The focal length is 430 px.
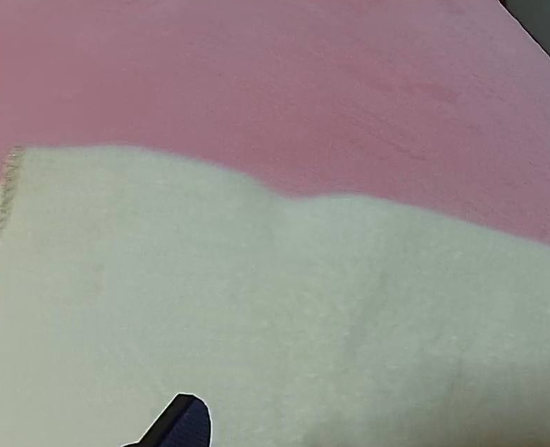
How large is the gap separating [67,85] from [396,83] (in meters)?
0.340

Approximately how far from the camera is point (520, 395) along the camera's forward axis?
0.187m

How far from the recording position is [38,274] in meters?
0.281

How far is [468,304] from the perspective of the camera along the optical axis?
0.720 feet

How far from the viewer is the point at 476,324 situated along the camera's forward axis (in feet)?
0.695

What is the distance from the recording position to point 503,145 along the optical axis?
286mm

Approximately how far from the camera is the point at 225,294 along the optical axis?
0.239 meters

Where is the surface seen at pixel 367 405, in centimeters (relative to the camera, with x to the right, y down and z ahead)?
(4.4, 9.0, 19.8)

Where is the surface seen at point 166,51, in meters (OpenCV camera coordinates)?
(-0.119, -0.176, 0.414)

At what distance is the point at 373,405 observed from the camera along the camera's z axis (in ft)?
0.648

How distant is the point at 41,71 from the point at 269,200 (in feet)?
1.258

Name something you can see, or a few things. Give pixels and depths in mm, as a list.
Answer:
- fluffy white cardigan (162,307): 242 mm
- pink bed (261,33): 402 mm

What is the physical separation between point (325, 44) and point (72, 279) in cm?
28.7

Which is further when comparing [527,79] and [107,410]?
[527,79]

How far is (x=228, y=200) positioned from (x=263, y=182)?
0.030m

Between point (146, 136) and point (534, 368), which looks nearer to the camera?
point (534, 368)

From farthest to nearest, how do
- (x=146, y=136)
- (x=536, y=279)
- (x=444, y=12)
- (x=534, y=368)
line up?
(x=444, y=12) > (x=146, y=136) > (x=536, y=279) > (x=534, y=368)

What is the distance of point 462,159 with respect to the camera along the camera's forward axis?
11.07 inches
